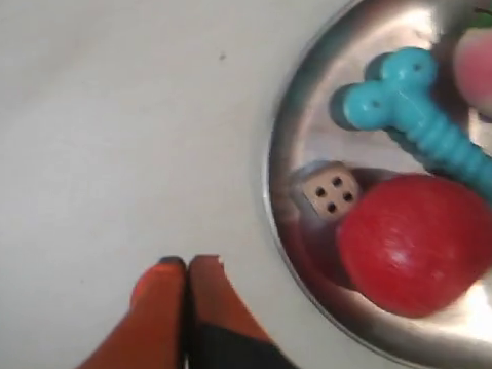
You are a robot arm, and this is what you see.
Q: Would a 0.06 metres slot accommodate the red ball at x=422, y=236 widthwise?
A: No
Q: How far from the camera would you say the plate at x=422, y=8 is? Round it.
A: I'd estimate 0.32 metres.
Q: The red ball at x=422, y=236 — depth? Round it.
A: 0.25 metres, roughly.
Q: Measure the straight-line distance from the red ball at x=422, y=236 to the plate at x=422, y=8. Round it.
A: Approximately 0.15 metres.
